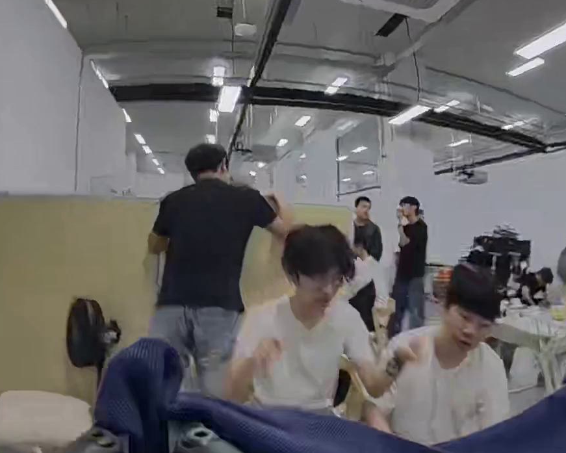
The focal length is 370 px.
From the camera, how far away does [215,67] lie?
257.73 inches

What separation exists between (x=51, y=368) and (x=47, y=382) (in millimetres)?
93

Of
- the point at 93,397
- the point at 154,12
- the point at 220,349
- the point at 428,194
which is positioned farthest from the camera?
the point at 428,194

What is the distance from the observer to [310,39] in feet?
23.357

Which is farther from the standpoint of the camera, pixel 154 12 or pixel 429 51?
pixel 429 51

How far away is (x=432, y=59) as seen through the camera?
6.906 metres

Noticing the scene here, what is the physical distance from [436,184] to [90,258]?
7.805m

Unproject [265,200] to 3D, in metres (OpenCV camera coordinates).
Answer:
(-0.077, -0.117, 1.681)

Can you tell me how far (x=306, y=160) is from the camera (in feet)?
24.862

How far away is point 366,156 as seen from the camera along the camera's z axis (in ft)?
25.936

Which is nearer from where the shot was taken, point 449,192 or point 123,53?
point 123,53

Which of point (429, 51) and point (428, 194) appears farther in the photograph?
point (428, 194)

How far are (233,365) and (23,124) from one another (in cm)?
216.5

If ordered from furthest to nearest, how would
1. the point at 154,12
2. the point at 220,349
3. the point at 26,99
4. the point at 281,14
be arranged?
the point at 154,12 → the point at 281,14 → the point at 26,99 → the point at 220,349

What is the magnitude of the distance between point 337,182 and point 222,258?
6.454 m

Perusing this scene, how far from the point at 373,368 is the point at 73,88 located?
3.480 meters

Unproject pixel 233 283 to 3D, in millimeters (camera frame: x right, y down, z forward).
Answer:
(-202, 238, 1526)

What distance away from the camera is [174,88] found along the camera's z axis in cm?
621.0

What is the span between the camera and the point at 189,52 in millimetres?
6405

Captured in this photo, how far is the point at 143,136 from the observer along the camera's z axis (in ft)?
21.451

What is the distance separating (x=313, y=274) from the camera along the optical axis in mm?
1309

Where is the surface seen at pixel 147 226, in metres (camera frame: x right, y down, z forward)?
(-0.672, -0.004, 1.755)

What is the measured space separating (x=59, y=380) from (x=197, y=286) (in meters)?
0.997
